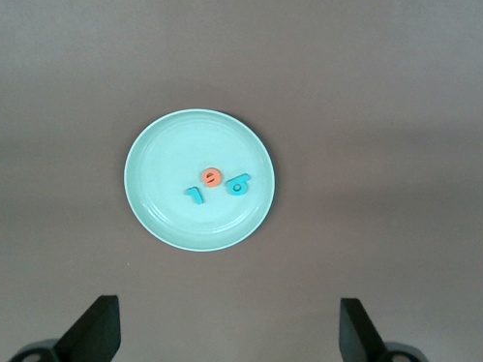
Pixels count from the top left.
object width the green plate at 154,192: 20.0 centimetres.
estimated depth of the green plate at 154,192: 51.8 centimetres.
